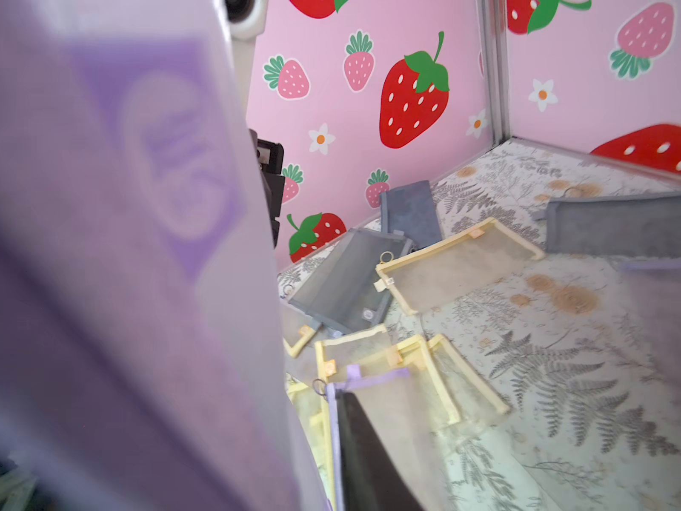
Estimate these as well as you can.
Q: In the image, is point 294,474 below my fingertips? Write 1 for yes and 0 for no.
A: 1
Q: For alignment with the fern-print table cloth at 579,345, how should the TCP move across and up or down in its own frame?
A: right by 32.9 cm, down by 15.5 cm
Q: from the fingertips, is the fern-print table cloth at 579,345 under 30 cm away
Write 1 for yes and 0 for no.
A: 0
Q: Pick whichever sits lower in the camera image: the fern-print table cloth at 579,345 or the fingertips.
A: the fingertips
